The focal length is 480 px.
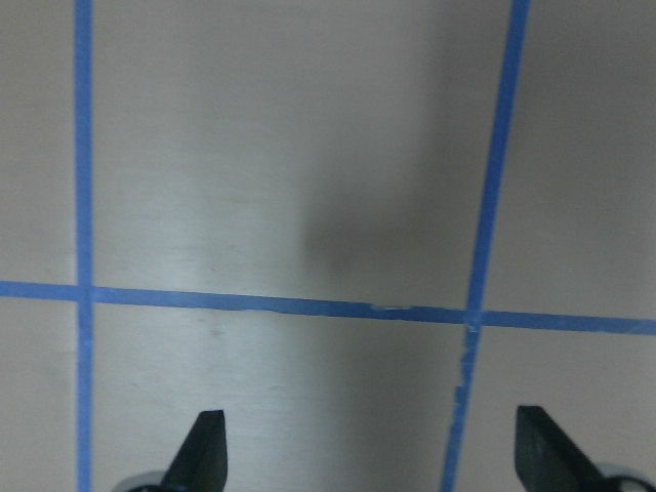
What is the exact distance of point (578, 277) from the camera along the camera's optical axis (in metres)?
0.294

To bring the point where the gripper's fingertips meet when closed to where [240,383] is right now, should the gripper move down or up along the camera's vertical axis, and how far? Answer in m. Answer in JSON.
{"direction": "down", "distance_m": 0.029}

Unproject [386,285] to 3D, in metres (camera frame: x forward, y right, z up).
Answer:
(0.293, 0.035, -0.023)

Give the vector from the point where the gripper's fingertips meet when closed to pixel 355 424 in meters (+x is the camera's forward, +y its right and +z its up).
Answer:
(0.150, 0.003, -0.058)

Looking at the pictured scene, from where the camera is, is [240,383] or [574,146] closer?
[574,146]

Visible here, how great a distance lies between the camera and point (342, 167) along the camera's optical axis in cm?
27.9

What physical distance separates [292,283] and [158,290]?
0.082 meters

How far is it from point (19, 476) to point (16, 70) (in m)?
0.258

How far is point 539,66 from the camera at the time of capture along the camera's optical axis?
270mm

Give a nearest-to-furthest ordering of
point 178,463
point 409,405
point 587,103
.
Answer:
point 178,463
point 587,103
point 409,405

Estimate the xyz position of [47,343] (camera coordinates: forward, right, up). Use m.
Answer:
(0.297, -0.177, -0.060)

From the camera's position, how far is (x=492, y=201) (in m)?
0.284

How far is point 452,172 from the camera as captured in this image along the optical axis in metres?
0.280

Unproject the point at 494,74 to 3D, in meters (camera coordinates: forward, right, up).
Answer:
(0.270, 0.093, 0.099)

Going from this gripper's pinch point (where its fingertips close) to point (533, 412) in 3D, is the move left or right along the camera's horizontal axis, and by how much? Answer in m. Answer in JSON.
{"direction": "right", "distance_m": 0.046}

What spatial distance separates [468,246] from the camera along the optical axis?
28.9cm

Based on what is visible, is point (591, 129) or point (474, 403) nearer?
point (591, 129)

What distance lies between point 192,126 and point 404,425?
0.751 ft

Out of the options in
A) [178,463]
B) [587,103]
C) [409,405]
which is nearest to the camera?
[178,463]

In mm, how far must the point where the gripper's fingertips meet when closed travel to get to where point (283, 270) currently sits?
143

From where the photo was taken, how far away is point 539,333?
300 mm

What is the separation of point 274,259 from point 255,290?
0.023 metres

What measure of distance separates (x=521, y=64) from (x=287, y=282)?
0.608 ft

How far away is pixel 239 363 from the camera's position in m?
0.301

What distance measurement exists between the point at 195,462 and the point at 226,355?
7.37 inches

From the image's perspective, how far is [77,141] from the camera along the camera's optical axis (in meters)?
0.274

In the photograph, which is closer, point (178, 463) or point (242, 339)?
point (178, 463)
